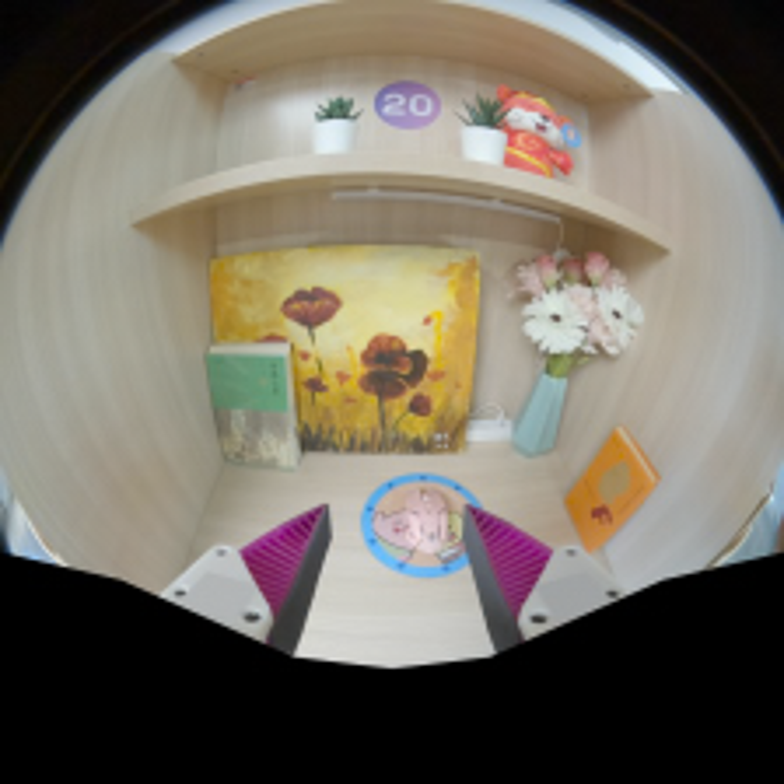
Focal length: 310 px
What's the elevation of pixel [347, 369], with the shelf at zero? 7.2 in.
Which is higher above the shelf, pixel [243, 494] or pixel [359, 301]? Pixel [359, 301].
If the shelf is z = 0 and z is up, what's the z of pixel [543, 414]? 5.0 in.
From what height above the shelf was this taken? 18.2 in.
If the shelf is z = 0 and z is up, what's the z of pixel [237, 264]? 14.9 in.
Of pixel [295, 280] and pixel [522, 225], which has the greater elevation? Pixel [522, 225].
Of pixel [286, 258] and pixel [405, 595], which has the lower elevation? Pixel [405, 595].
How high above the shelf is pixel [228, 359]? 8.7 in.
